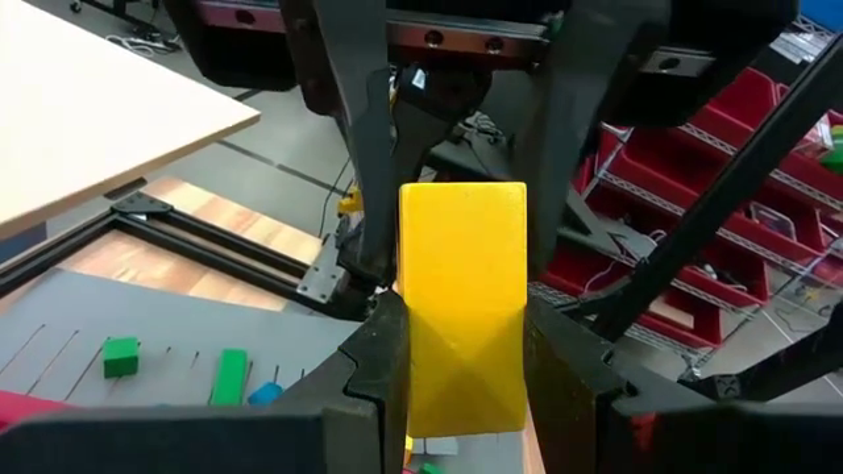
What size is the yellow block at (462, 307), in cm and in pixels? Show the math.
Actual size ≈ 6.0 cm
Endpoints: (462, 183), (462, 433)
Apparent size = 433 - 183 = 250 px
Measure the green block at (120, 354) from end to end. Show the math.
Actual size ≈ 3.9 cm
Endpoints: (120, 339), (120, 375)
Apparent size = 375 - 339 = 36 px
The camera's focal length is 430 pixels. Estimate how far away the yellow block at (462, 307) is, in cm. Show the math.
Distance = focal length · actual size / apparent size = 430 · 6.0 / 250 = 10.3 cm
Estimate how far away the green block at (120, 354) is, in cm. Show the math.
Distance = focal length · actual size / apparent size = 430 · 3.9 / 36 = 46.6 cm
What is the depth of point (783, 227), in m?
2.266
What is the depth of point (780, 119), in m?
0.478
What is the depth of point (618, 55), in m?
0.125
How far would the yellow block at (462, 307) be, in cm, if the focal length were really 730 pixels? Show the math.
Distance = focal length · actual size / apparent size = 730 · 6.0 / 250 = 17.5 cm
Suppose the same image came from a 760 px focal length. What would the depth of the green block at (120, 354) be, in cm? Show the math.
Distance = focal length · actual size / apparent size = 760 · 3.9 / 36 = 82.3 cm
